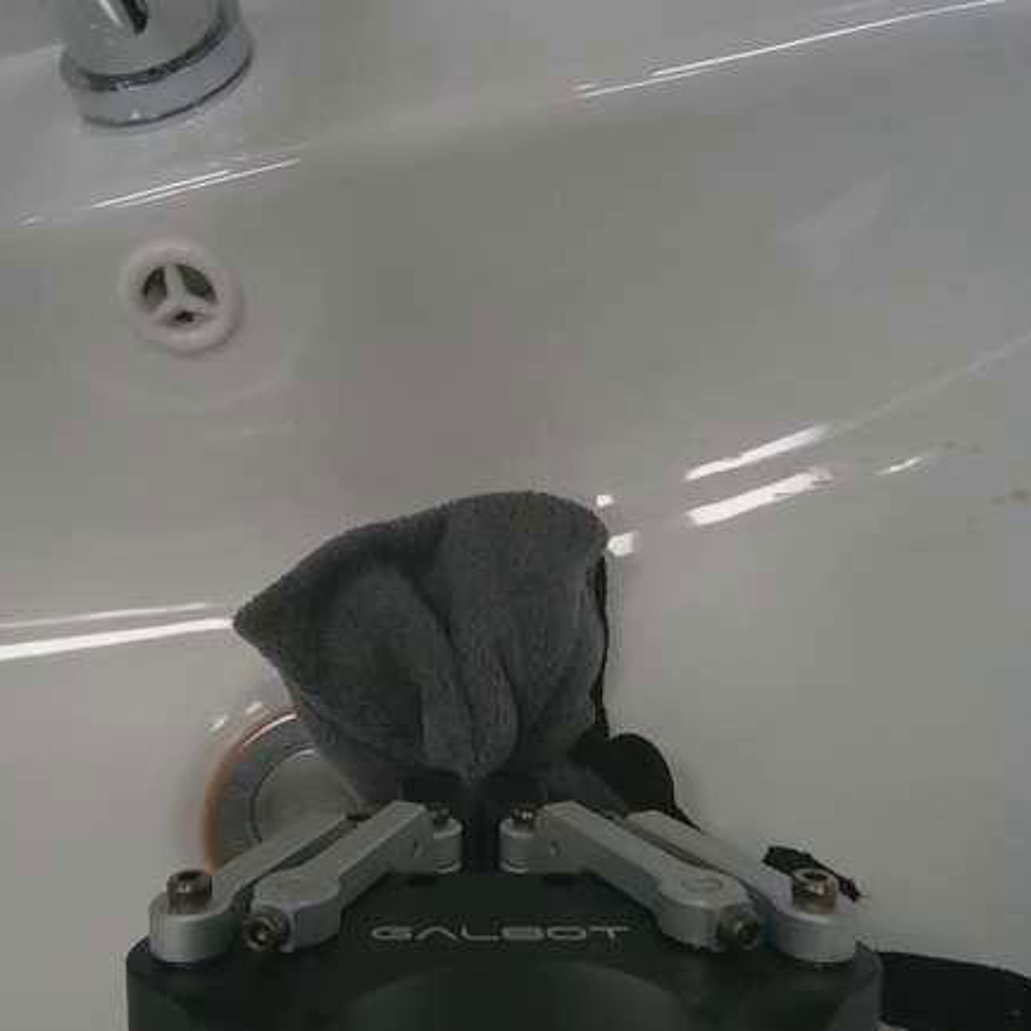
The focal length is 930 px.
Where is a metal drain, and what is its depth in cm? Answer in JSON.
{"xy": [177, 286], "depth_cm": 21.8}
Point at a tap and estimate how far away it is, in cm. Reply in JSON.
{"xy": [144, 60], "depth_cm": 22.0}
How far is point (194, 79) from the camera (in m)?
0.223
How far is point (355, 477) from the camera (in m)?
0.249
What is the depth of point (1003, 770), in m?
0.187
